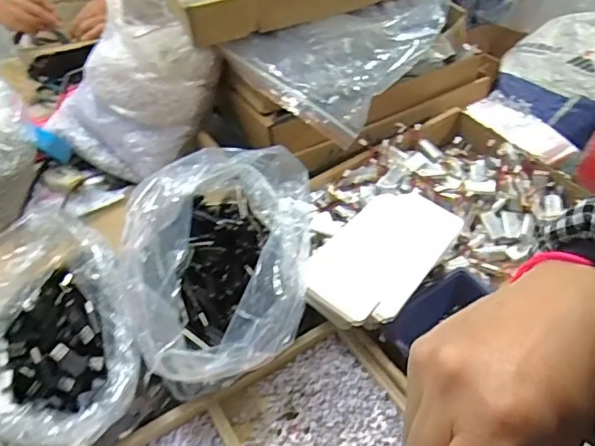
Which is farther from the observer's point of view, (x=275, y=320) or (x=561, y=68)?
(x=561, y=68)

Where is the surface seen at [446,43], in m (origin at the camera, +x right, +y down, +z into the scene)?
(0.212, -0.254, 0.725)

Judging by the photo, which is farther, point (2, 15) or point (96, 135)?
point (2, 15)

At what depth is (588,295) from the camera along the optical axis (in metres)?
0.217

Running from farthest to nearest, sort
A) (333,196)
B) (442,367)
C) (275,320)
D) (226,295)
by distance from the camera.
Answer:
(333,196)
(226,295)
(275,320)
(442,367)

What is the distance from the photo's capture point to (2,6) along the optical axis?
40.82 inches

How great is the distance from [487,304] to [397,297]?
283 mm

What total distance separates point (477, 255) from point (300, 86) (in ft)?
0.998

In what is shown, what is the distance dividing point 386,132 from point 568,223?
0.539m

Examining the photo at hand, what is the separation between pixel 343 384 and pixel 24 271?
13.03 inches

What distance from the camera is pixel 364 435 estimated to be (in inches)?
19.39

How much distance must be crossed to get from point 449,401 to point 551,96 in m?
1.363

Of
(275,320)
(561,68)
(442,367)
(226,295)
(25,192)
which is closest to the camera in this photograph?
(442,367)

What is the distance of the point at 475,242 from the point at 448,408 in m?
0.485

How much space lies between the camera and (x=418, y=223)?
57.2 centimetres

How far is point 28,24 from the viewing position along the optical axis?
1.041m

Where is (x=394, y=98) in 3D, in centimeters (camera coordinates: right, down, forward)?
(16.1, -20.7, 85.1)

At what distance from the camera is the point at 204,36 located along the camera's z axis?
2.205 feet

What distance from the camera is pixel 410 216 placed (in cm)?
58.1

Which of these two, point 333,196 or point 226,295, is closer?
point 226,295

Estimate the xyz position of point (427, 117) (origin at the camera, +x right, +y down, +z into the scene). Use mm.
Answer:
(208, -168, 814)

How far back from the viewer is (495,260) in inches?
24.90

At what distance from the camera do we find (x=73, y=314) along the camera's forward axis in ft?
1.779
